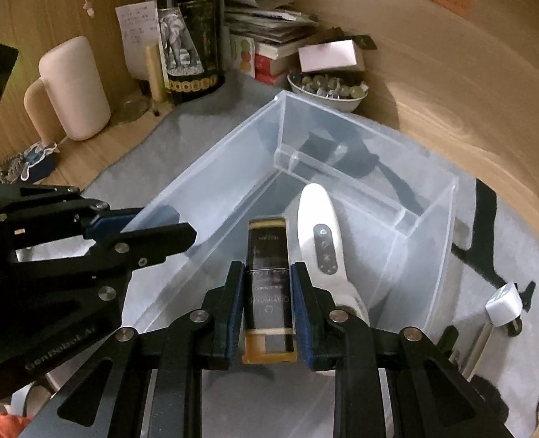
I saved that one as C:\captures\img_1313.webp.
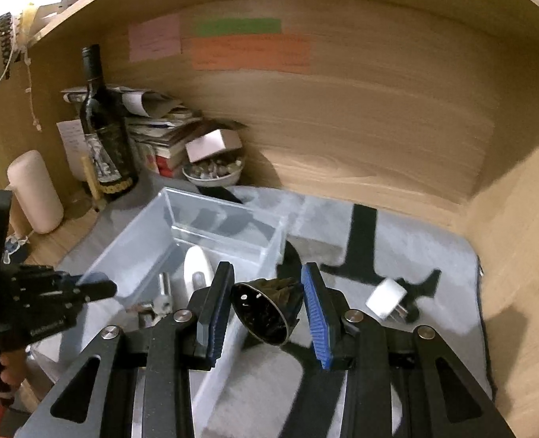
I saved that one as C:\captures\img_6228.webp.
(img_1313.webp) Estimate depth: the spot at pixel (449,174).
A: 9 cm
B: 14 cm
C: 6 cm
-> B
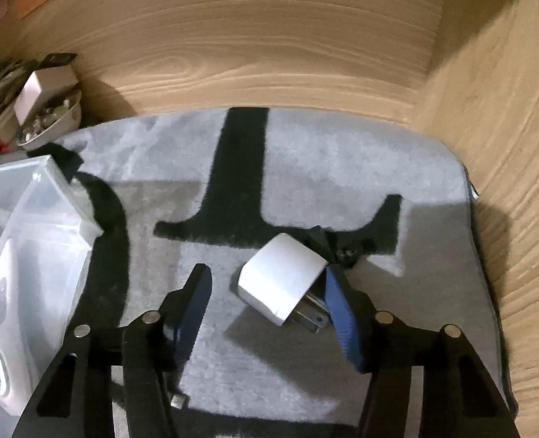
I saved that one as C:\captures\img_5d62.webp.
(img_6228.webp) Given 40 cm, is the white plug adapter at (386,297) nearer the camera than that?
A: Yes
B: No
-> A
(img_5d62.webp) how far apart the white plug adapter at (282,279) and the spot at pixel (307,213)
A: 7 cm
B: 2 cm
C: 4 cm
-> A
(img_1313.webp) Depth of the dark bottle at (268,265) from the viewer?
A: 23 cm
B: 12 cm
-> B
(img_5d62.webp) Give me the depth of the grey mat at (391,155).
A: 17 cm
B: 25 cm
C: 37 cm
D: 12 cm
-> A
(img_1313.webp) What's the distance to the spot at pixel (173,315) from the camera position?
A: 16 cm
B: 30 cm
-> A
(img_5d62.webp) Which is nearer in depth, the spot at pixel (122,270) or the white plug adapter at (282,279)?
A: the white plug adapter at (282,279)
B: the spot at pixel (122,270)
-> A
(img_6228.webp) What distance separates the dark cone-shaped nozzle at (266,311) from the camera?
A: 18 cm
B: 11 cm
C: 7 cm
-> B
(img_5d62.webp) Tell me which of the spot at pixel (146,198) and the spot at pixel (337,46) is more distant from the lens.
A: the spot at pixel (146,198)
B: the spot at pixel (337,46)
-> B
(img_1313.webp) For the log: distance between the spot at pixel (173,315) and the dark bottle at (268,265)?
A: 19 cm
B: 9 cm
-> B
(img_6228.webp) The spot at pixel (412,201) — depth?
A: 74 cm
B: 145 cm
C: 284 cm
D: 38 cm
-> D
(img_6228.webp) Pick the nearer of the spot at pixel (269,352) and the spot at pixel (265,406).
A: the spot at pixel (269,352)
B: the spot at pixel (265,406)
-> B
